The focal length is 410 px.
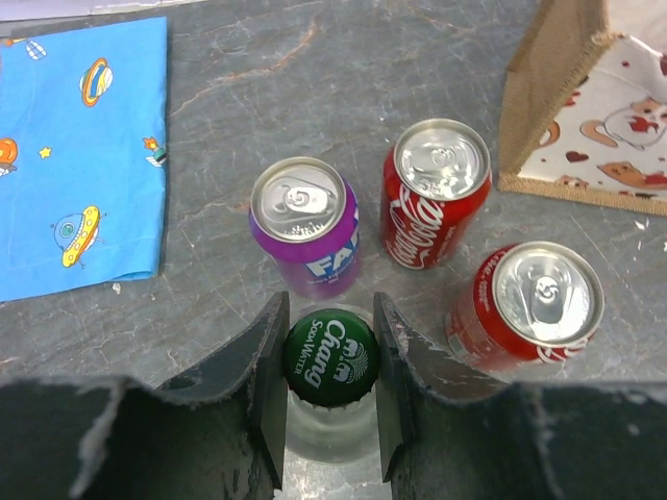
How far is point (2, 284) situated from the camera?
1.117ft

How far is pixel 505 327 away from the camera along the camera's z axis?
200 mm

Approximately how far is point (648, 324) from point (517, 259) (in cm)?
17.5

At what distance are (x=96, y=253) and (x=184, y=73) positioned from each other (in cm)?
20.4

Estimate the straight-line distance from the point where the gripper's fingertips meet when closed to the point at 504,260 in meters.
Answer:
0.11

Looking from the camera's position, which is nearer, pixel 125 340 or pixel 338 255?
pixel 338 255

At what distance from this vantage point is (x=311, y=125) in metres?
0.38

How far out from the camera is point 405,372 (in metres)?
0.08

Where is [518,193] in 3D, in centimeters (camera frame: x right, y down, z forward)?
(15.2, -4.8, 34.4)

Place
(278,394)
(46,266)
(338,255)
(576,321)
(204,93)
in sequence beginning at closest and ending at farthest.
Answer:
(278,394) → (576,321) → (338,255) → (46,266) → (204,93)

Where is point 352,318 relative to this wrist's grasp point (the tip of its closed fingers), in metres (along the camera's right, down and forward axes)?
(0.006, 0.001, -0.033)

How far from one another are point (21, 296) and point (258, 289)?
20.2 centimetres

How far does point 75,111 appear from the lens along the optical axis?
0.39 meters

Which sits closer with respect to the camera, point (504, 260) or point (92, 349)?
point (504, 260)

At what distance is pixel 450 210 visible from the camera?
0.746 feet

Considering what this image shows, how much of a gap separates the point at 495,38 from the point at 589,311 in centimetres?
32.2

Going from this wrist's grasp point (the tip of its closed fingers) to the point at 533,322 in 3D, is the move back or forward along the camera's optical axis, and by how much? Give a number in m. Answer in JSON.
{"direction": "forward", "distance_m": 0.048}

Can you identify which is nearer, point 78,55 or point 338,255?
point 338,255

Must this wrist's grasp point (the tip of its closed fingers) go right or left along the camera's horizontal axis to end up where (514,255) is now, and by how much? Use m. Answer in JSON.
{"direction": "right", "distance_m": 0.092}

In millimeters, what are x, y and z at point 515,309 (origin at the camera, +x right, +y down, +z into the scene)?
(87, 30, 200)

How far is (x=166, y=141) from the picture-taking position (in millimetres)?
386

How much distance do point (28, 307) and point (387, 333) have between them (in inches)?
14.10

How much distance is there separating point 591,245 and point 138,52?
1.521 feet

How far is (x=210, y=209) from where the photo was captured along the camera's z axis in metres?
0.36

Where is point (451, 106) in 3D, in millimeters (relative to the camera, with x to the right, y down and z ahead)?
(105, -134, 380)

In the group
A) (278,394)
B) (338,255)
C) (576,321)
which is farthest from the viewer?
(338,255)

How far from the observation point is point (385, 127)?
37.7cm
